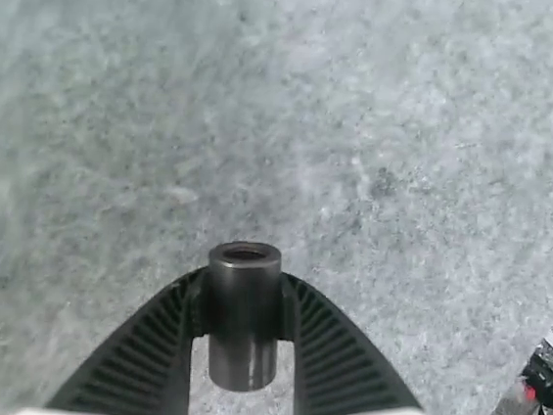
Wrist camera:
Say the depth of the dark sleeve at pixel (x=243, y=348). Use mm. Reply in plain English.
The distance from the camera to the dark sleeve at pixel (x=243, y=348) is 117 mm.
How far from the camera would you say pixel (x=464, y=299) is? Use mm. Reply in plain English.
The depth of pixel (x=464, y=299) is 185 mm.
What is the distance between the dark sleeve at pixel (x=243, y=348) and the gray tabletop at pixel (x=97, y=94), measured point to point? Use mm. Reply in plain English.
The vector from the dark sleeve at pixel (x=243, y=348) to the gray tabletop at pixel (x=97, y=94) has a length of 96 mm.
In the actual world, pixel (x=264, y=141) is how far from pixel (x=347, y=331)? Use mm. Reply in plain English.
Measured in 3D, the distance from pixel (x=264, y=141) to pixel (x=347, y=331) is 84 mm.
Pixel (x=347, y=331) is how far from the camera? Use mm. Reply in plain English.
Along the camera's viewing axis, pixel (x=347, y=331) is 102 mm out.
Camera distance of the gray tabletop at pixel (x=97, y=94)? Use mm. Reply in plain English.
The gray tabletop at pixel (x=97, y=94) lies at roughly 147 mm from the camera.
